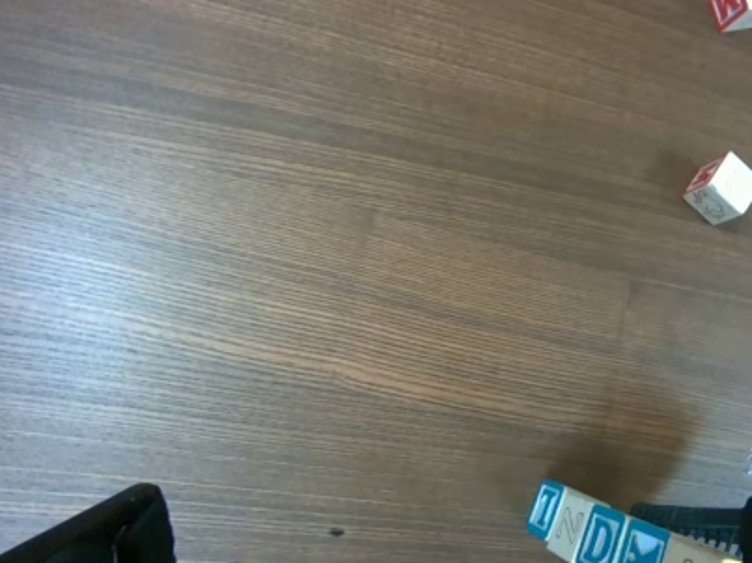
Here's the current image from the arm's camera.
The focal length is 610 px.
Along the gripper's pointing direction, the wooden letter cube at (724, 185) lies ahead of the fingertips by 29.5 cm.
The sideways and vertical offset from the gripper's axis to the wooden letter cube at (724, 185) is 15.8 cm right and 2.7 cm down.
